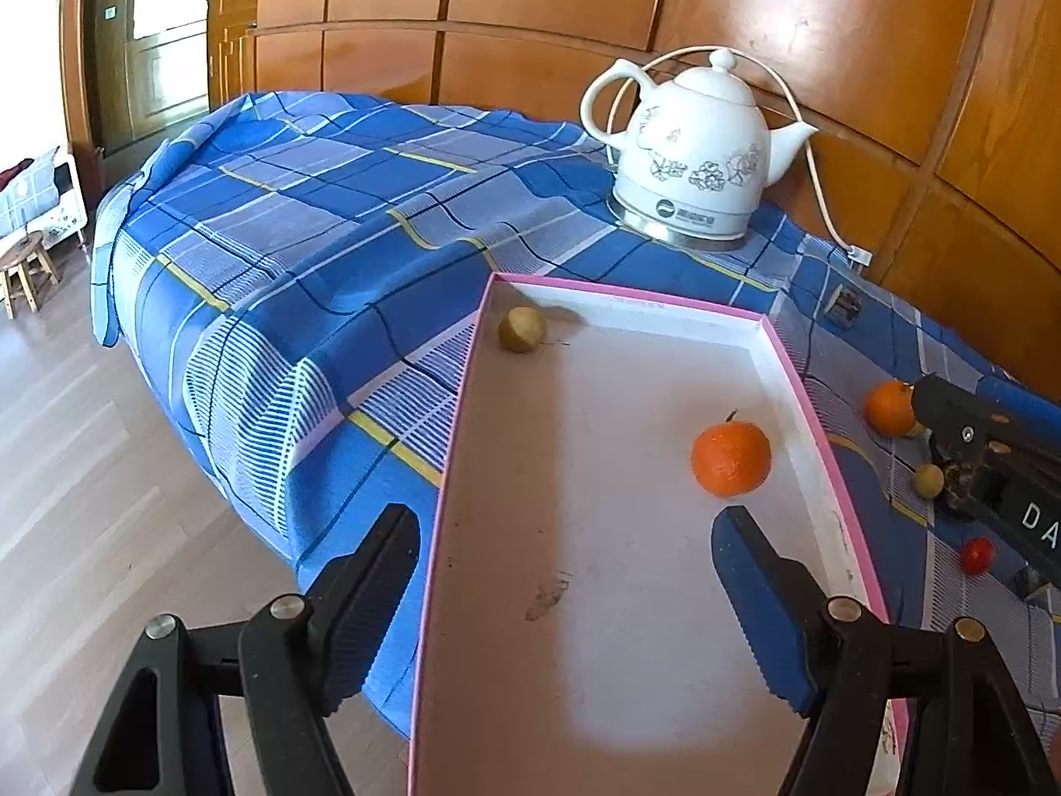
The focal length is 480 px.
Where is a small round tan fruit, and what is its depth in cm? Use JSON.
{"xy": [522, 328], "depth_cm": 26.6}
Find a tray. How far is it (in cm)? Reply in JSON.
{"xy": [596, 703], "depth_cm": 14.7}
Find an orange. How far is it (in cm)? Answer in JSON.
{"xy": [729, 458], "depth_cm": 20.4}
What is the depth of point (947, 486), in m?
0.242
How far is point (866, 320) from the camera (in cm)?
41.1
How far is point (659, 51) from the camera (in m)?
0.512
